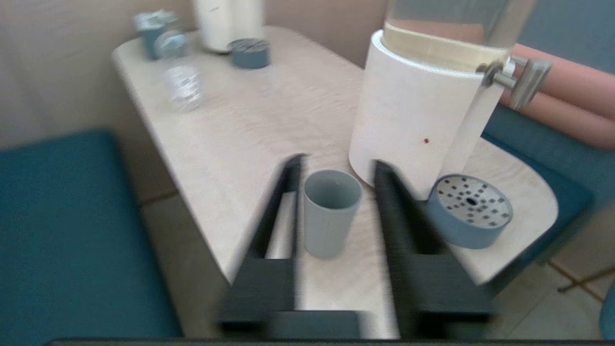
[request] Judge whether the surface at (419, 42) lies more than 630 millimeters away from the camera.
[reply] No
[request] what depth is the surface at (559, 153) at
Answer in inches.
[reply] About 46.9 inches
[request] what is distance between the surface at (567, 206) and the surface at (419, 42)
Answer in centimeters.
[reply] About 101.3 centimeters
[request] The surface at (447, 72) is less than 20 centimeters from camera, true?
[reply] No
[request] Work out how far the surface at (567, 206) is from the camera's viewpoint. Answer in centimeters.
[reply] About 106.3 centimeters
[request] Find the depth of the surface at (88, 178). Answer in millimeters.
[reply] About 993 millimeters
